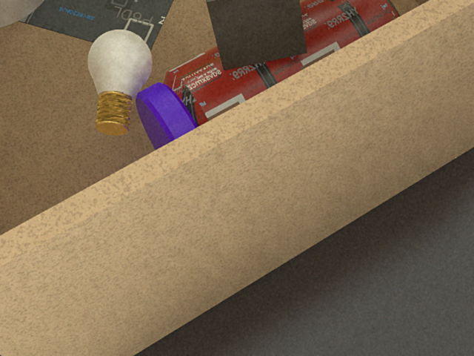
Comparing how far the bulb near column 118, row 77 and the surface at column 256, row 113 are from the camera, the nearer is the surface at column 256, row 113.
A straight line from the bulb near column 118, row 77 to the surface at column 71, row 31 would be 10.5 cm long.
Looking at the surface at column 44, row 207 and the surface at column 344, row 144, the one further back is the surface at column 44, row 207.
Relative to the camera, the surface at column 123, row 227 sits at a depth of 24.3 cm.
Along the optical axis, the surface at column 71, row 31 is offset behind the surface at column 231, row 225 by 15.3 cm.
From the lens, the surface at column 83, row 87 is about 43.8 cm away.
